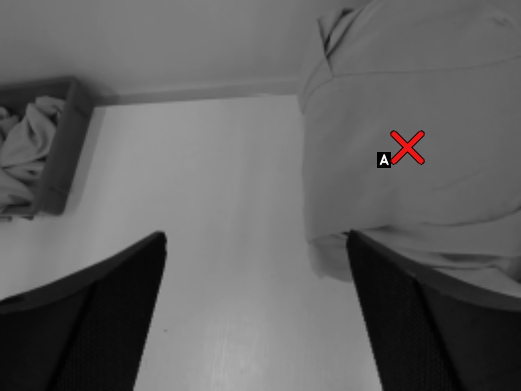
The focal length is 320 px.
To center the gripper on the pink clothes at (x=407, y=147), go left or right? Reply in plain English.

Right, as far as I can tell.

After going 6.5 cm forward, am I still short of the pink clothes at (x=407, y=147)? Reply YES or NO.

YES

